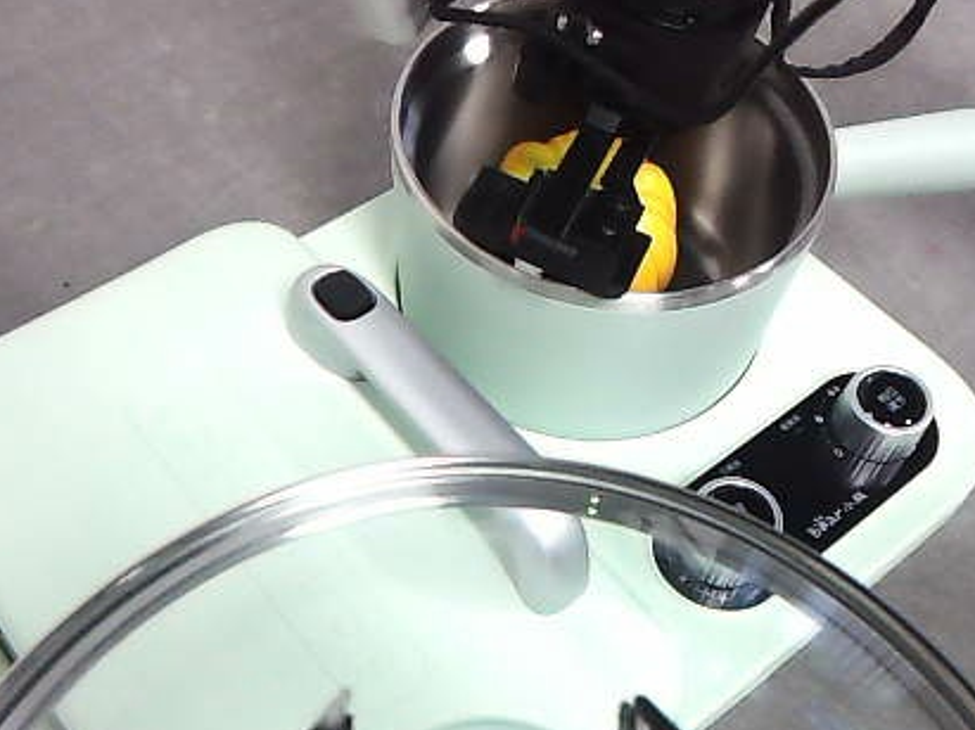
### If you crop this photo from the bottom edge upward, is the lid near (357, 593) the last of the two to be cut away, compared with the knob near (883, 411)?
no

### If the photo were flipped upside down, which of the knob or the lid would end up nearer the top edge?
the lid

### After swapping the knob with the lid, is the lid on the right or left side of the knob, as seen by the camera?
right

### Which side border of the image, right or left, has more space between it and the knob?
left

